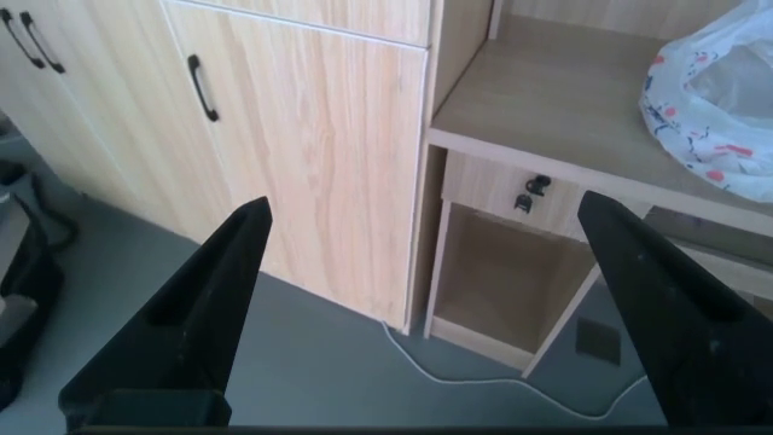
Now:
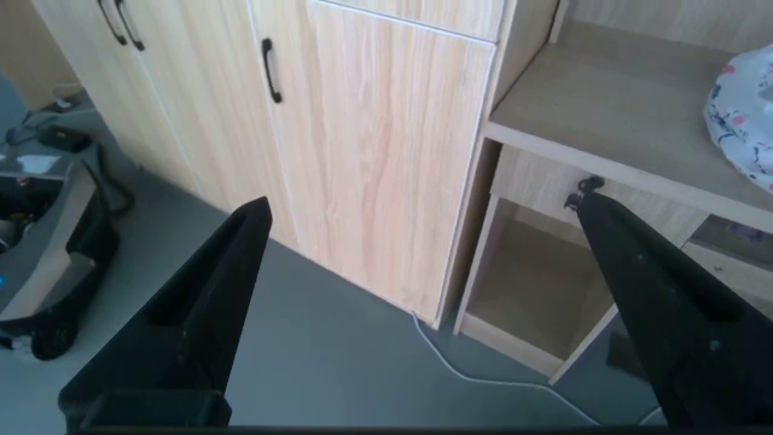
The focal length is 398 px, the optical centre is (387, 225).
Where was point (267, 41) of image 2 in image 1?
[194, 58]
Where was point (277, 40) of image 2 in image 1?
[204, 56]
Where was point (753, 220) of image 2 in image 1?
[692, 209]
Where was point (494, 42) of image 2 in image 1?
[425, 47]
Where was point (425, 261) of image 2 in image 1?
[386, 270]
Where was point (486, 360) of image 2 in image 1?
[458, 361]
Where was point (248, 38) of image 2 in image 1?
[173, 55]
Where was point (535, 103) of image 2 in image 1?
[477, 104]
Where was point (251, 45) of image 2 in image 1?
[178, 63]
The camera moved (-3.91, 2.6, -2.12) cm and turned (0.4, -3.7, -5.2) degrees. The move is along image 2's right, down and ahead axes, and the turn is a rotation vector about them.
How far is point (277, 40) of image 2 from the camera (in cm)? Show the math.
Same point in image 1: (204, 56)
Lens distortion: small
Without the rotation = (204, 56) rotated by (-0.4, 3.7, 5.2) degrees = (250, 49)
Parallax in x = 250 - 277 = -27 px
Pixels from centre = 250 - 387 = -137 px
Depth = (focal length · move right - pixels from centre · move ahead) / parallax = (398 · (-3.91) - (-137) · (-2.12)) / (-27) = (-1556.18 - 290.44) / (-27) = -1846.62 / (-27) = 68.4 cm
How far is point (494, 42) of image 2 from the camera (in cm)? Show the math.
Same point in image 1: (425, 47)
Lens distortion: small
Without the rotation = (425, 47) rotated by (-0.4, 3.7, 5.2) degrees = (467, 54)
Parallax in x = 467 - 494 = -27 px
Pixels from centre = 467 - 387 = 80 px
Depth = (focal length · move right - pixels from centre · move ahead) / parallax = (398 · (-3.91) - 80 · (-2.12)) / (-27) = (-1556.18 - (-169.6)) / (-27) = -1386.58 / (-27) = 51.4 cm
